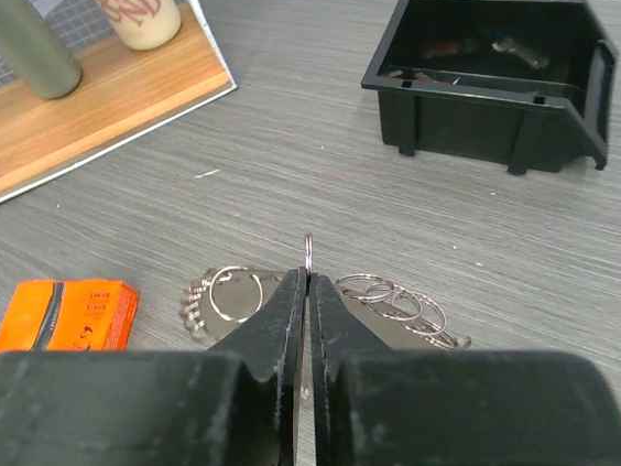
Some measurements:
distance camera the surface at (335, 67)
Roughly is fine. Depth: 18 in.
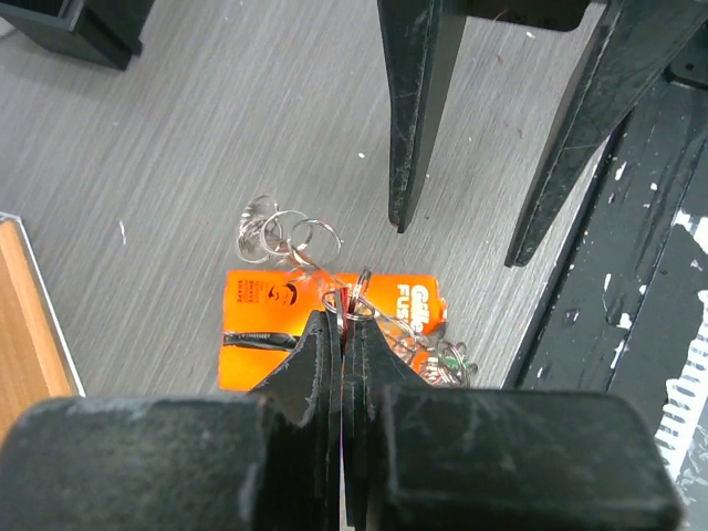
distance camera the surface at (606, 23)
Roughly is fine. Depth: 4 in.
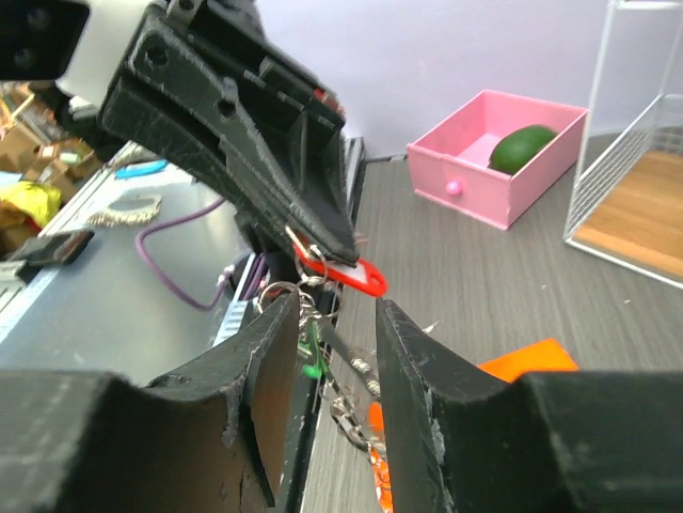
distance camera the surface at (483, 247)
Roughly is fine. Depth: 19 in.
